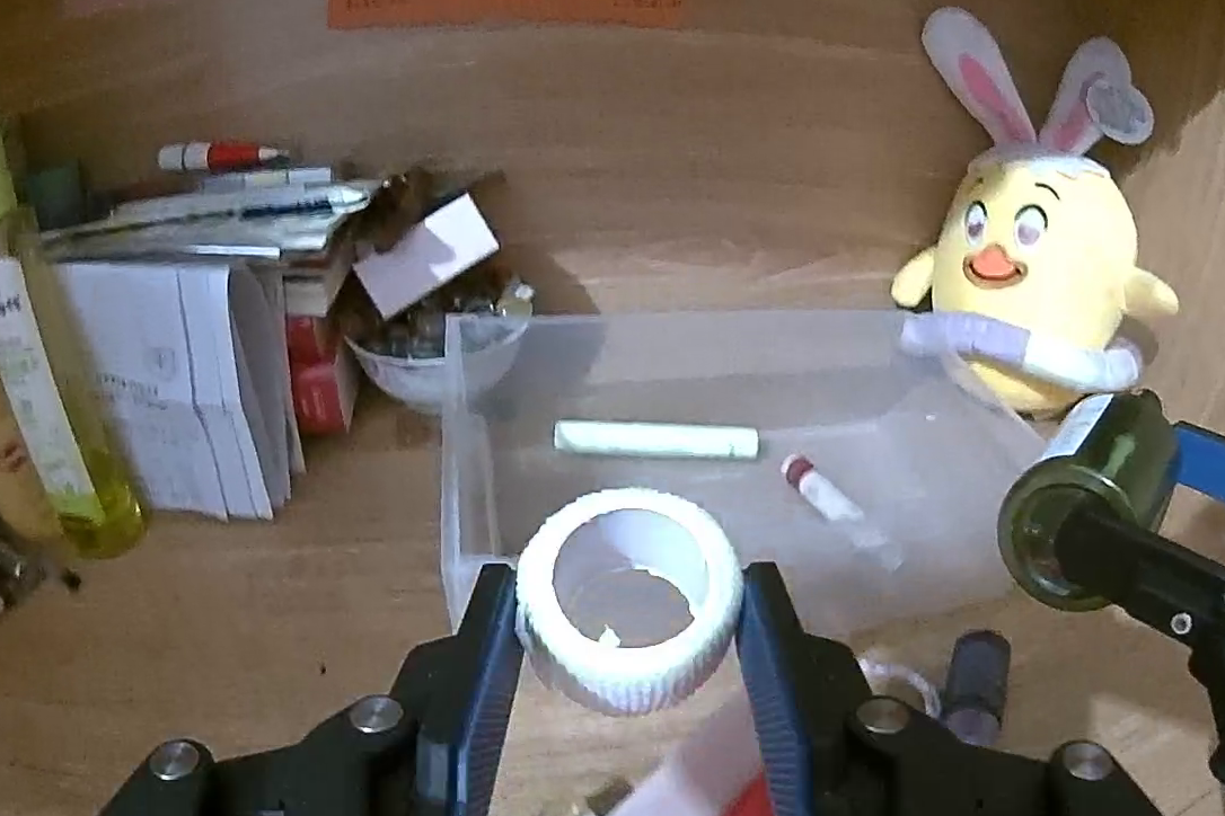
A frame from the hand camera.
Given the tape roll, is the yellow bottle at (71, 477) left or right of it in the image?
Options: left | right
left
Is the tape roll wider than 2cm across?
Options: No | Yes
Yes
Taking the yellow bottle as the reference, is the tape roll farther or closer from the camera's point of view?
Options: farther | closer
closer
